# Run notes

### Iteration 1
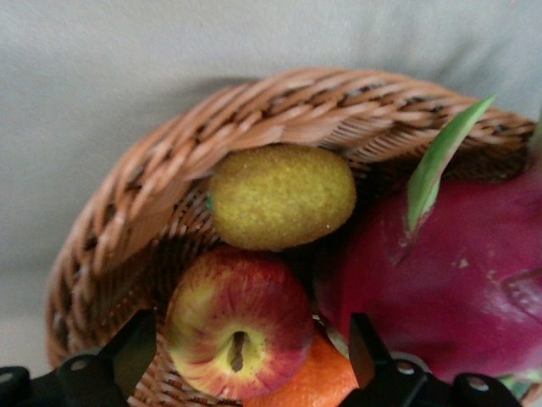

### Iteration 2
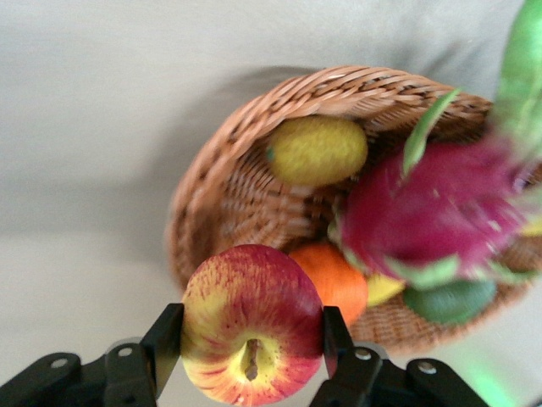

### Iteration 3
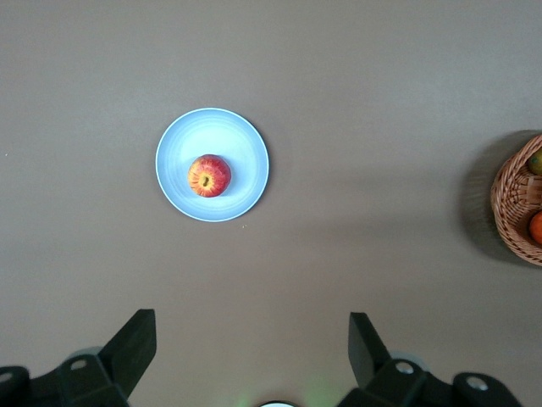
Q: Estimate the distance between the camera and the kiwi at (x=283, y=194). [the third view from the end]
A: The camera is 5.1 inches from the kiwi at (x=283, y=194).
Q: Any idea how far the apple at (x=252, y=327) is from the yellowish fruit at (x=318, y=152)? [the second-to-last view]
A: Best guess: 4.4 inches.
